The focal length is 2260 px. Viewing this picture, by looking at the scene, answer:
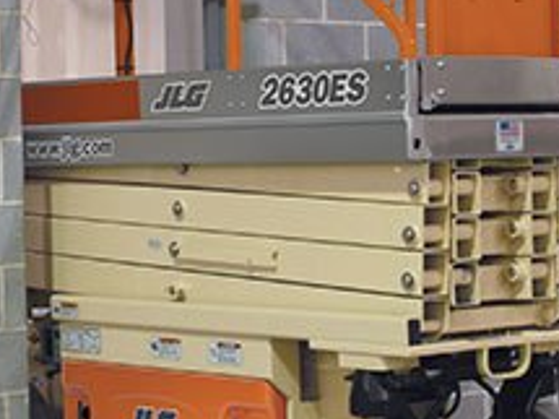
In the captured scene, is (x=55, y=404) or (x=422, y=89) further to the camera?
(x=55, y=404)

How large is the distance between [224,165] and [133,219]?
0.55 m

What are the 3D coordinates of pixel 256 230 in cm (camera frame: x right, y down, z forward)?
(-8, 7, 745)

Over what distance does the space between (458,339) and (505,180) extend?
0.53 metres

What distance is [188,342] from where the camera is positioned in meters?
7.71

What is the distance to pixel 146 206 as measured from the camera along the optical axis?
7862mm

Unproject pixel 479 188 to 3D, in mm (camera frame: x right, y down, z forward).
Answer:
(628, -65, 7078)

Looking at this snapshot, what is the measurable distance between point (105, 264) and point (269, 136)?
1.06 metres

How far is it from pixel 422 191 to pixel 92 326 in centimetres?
173

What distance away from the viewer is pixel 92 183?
815cm

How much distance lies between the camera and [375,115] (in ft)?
22.7

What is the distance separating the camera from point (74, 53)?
10612 millimetres

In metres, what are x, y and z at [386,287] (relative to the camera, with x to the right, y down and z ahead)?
(0.33, 0.24, 7.02)

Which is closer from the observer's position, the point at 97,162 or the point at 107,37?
the point at 97,162

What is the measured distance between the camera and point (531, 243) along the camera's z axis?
7242 millimetres

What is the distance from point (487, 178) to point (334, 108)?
54 centimetres

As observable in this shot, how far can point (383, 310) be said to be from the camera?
7.03 metres

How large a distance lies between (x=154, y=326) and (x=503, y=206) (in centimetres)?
136

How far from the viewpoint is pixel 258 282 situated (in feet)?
24.5

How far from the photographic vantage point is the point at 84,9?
10.4m

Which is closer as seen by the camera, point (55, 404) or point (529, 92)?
point (529, 92)
